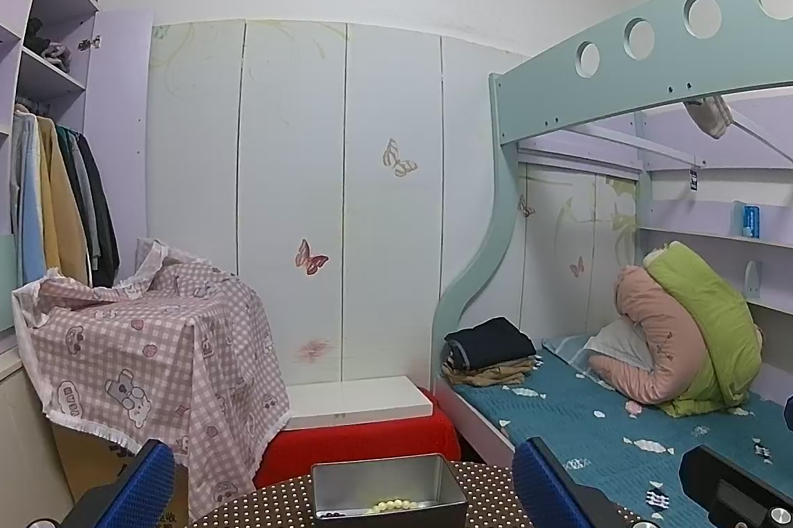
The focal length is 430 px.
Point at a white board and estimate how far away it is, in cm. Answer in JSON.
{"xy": [293, 71], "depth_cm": 143.4}
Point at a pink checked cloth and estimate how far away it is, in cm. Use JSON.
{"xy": [170, 355], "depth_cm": 82.5}
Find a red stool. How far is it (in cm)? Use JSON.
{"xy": [293, 452], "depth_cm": 135.4}
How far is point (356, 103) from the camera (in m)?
1.505
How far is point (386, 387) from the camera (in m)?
1.671
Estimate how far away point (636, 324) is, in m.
1.381
